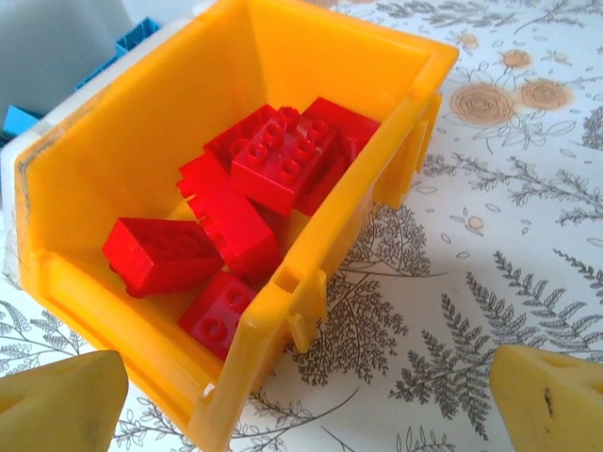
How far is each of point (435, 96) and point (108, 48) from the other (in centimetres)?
23.1

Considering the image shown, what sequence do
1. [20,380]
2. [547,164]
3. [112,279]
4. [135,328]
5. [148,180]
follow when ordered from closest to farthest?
[20,380] < [135,328] < [112,279] < [148,180] < [547,164]

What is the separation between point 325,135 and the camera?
175mm

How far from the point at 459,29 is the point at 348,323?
24.9 centimetres

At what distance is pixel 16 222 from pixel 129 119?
0.205 feet

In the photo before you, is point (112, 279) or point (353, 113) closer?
point (112, 279)

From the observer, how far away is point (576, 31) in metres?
0.272

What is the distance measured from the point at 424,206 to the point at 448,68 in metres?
0.079

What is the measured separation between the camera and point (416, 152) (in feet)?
0.508

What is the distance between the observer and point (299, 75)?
20.3 centimetres

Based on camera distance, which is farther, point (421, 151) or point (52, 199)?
point (421, 151)

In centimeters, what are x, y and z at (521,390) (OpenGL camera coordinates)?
(4.9, -3.7, -8.2)

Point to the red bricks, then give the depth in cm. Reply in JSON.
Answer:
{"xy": [254, 179], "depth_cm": 16.2}

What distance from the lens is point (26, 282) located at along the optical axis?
0.159 m

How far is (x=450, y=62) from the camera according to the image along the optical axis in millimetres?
149

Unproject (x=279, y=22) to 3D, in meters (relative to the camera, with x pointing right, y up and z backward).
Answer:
(-0.012, 0.102, -0.183)

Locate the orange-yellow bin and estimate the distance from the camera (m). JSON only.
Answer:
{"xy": [141, 122], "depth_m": 0.166}

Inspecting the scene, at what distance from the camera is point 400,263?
189mm

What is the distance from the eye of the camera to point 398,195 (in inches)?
7.40
